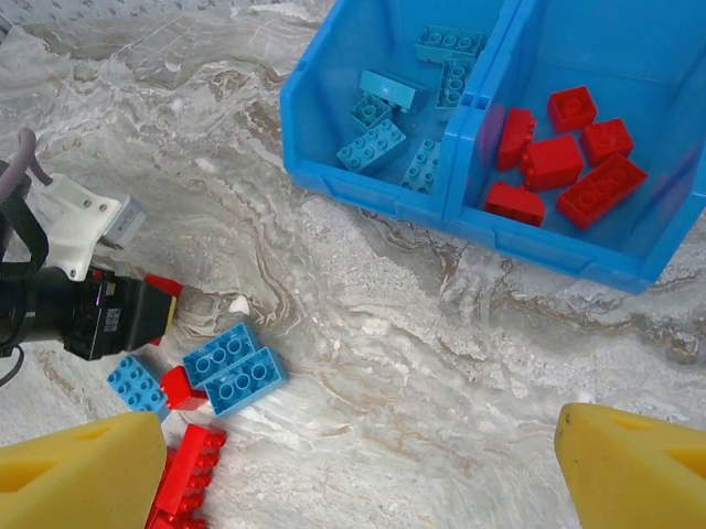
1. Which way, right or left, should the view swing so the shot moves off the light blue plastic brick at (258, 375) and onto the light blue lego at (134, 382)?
left
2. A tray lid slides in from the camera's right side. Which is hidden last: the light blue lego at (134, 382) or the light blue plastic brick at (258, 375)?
the light blue lego
